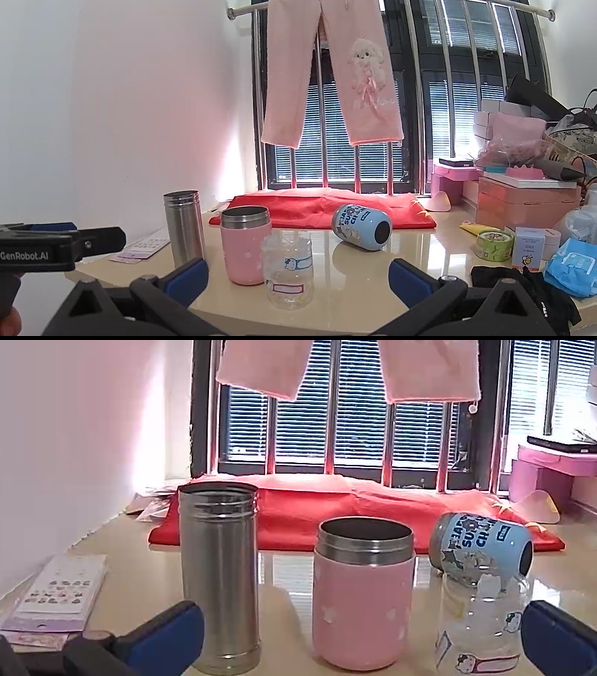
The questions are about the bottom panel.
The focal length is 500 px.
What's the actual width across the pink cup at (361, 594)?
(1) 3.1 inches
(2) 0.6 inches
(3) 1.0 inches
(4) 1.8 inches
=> 1
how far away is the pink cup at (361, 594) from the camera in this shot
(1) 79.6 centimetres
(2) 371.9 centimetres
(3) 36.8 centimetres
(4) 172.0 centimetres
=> 3
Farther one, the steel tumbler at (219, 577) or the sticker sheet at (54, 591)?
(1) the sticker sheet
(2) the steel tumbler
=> 1
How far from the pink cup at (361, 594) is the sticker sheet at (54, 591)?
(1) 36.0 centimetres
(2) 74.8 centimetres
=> 1
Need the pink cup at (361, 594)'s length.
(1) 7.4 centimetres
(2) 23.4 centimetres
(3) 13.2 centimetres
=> 3
